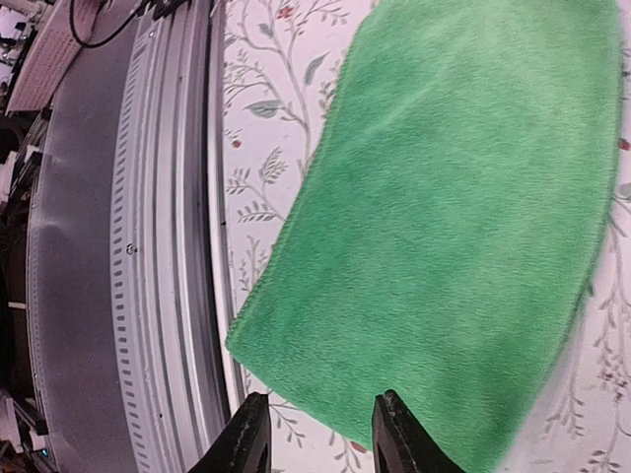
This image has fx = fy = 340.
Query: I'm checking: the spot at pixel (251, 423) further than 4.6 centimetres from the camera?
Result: yes
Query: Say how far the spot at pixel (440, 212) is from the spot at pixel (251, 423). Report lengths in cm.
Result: 11.9 centimetres
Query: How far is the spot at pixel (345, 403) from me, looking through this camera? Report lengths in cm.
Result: 15.7 centimetres
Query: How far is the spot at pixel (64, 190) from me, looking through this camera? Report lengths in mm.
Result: 417 millimetres
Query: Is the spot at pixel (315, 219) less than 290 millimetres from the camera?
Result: yes
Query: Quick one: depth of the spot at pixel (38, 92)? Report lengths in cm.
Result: 55.4 centimetres
